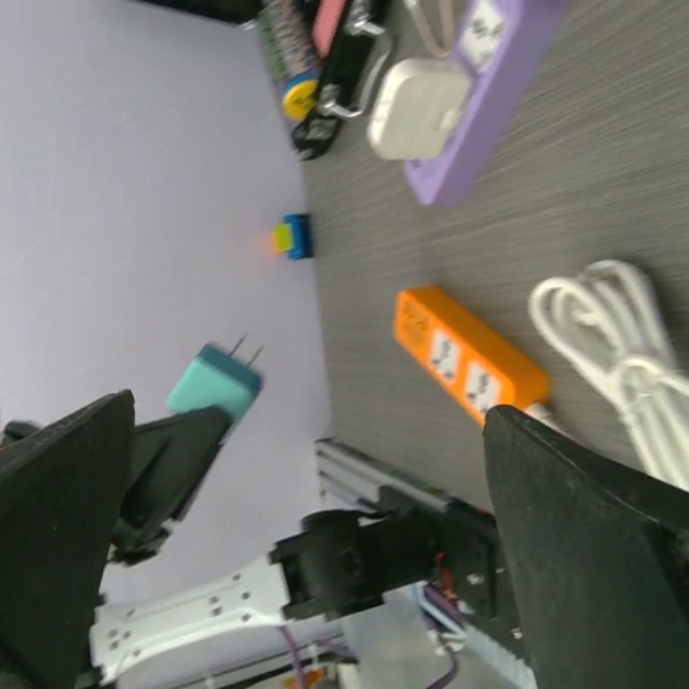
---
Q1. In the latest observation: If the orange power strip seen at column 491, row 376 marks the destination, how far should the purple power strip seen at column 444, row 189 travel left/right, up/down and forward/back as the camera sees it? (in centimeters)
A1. right 2.6 cm, then down 13.6 cm, then back 3.3 cm

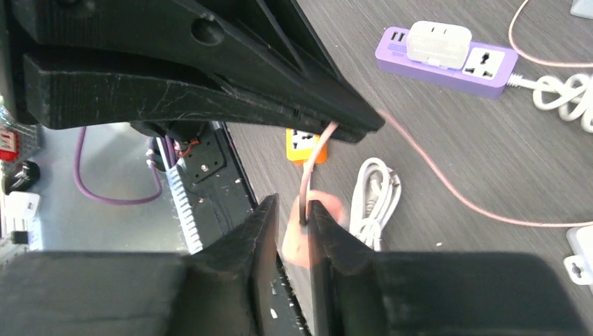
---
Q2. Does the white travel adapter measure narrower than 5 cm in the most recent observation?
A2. no

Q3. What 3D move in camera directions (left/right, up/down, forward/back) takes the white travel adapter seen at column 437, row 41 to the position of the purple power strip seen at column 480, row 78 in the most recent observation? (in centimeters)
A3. right 6.0 cm, then down 3.3 cm, then forward 2.2 cm

